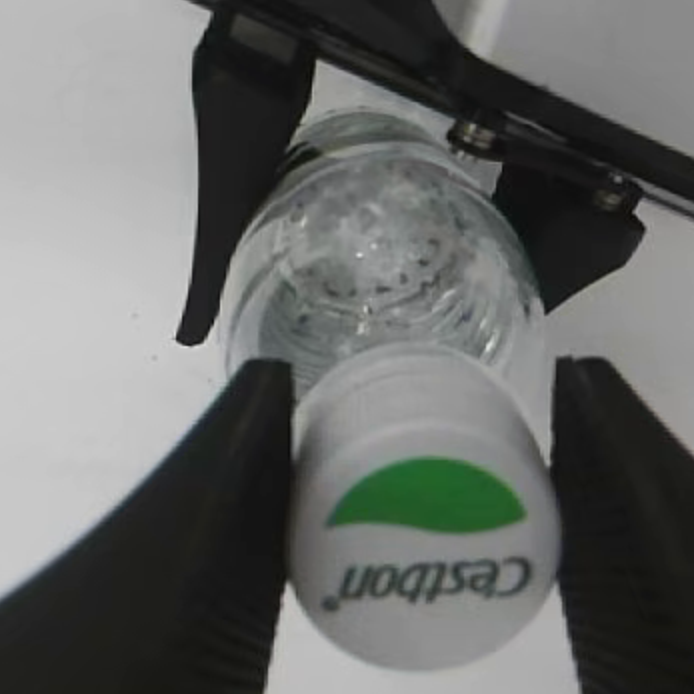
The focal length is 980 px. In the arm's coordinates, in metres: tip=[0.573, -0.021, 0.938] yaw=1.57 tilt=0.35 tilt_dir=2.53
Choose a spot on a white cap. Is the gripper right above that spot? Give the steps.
White cap: pixel (425, 539)
Where the gripper would land: (427, 436)
Error right in the picture ≈ -0.005 m
Error up in the picture ≈ -0.004 m
Picture right, in the arm's axes = (cos(yaw), sin(yaw)) = (cos(1.57), sin(1.57)) = (0.001, 1.000)
Picture up, in the arm's axes = (-sin(yaw), cos(yaw)) = (-1.000, 0.001)
Move = error right × picture right + error up × picture up = -0.005 × (0.001, 1.000) + (-0.004) × (-1.000, 0.001) = (0.004, -0.005) m
Target = tip + move = (0.573, -0.021) + (0.004, -0.005) = (0.577, -0.026) m
Distance to move = √(0.004² + (-0.005)²) = 0.006 m
Lined up (within 0.02 m)? 0.006 < 0.02, so yes
